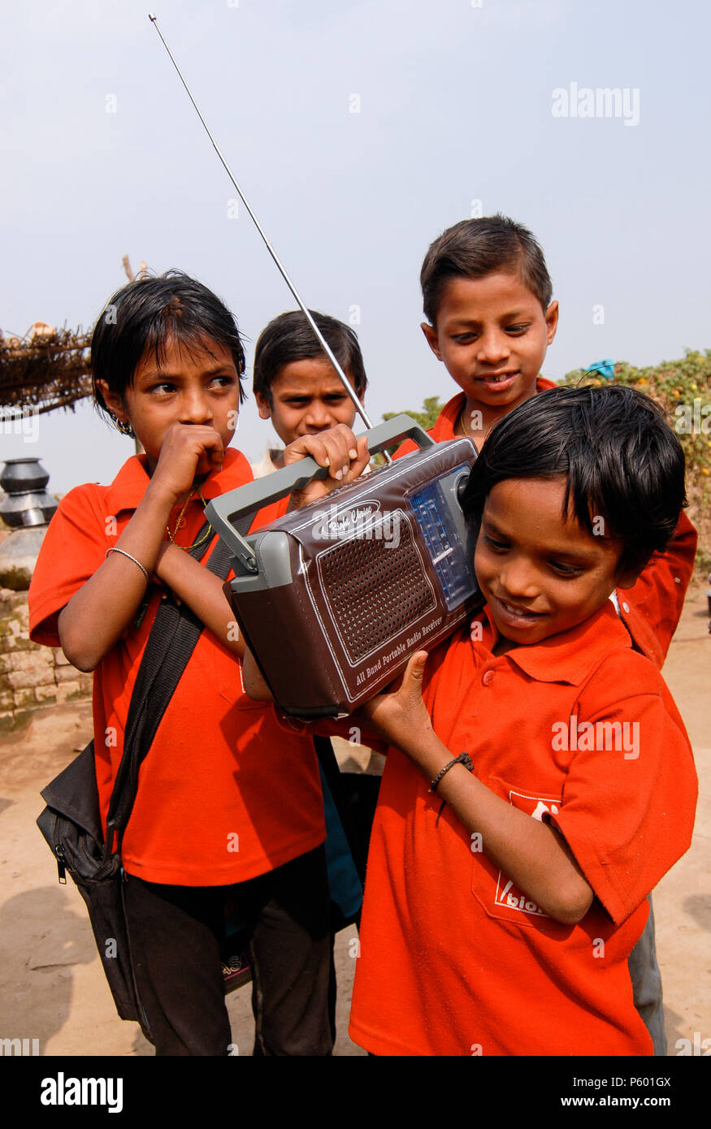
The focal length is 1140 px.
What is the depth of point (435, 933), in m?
1.106
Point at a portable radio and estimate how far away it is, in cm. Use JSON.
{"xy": [347, 556], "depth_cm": 98.9}
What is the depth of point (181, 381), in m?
1.340
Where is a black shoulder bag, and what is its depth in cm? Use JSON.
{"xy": [83, 793], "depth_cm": 136.3}
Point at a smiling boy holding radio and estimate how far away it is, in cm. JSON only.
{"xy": [503, 772], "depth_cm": 108.7}
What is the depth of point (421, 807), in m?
1.136
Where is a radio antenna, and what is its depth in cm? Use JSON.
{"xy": [270, 249], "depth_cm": 125.9}
